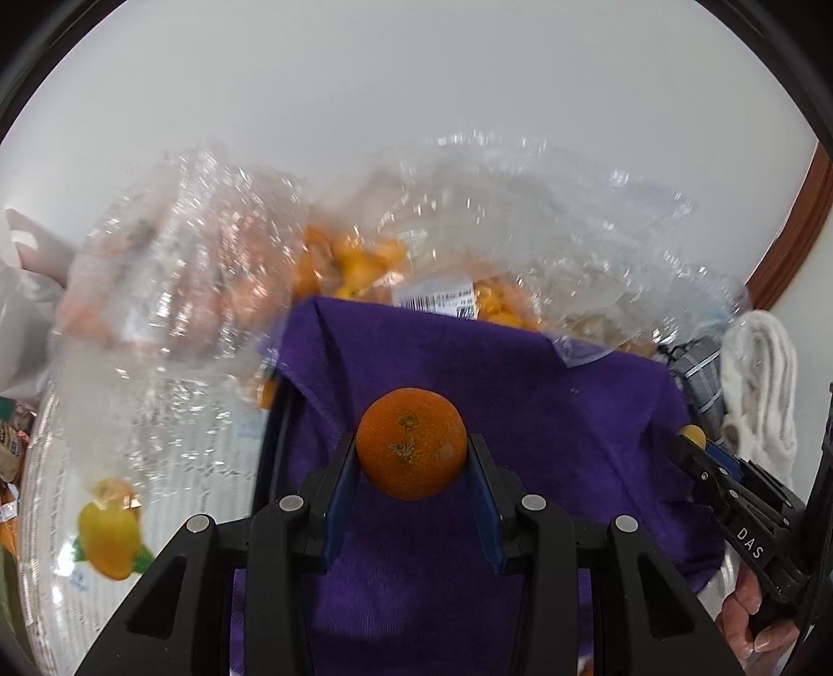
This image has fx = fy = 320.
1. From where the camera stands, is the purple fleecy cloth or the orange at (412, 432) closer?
orange
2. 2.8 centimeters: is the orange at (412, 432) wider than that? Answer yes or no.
yes
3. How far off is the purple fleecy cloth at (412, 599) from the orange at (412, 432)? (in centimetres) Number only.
9.9
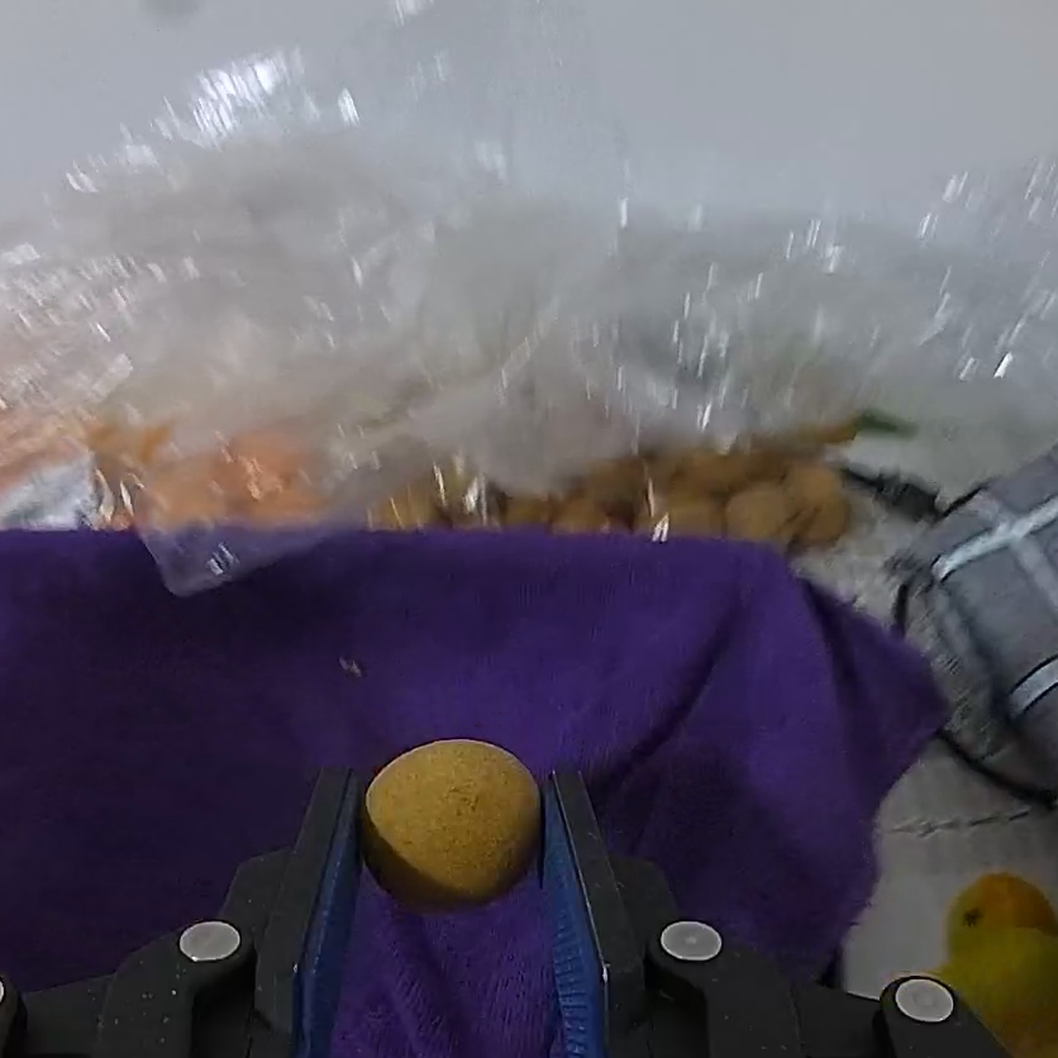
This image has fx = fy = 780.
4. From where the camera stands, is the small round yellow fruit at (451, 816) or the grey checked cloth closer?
small round yellow fruit
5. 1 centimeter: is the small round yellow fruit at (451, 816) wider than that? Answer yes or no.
yes
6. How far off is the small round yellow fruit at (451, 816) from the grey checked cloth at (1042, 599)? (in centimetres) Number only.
16.8
